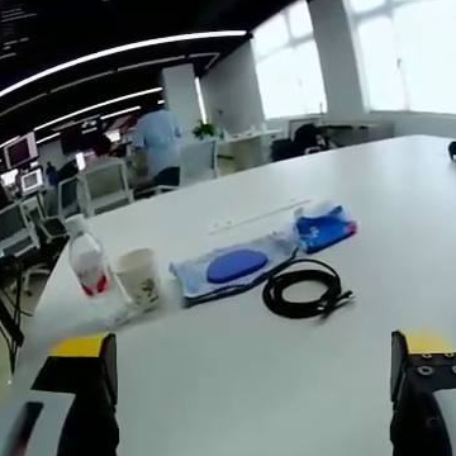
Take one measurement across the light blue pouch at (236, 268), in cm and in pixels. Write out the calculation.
Actual size ≈ 20.4 cm
Edges: (180, 284), (297, 251)
Size in the image = √((297 - 180)² + (284 - 251)²) = 122 px
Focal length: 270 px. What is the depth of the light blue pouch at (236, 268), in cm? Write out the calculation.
Distance from the camera = focal length · actual size / size in the image = 270 · 20.4 / 122 = 45.1 cm
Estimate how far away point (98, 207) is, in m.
2.039
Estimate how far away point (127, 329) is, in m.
0.356
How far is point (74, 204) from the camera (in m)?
2.328
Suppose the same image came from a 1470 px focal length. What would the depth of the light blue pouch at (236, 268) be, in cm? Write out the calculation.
Distance from the camera = focal length · actual size / size in the image = 1470 · 20.4 / 122 = 245.8 cm
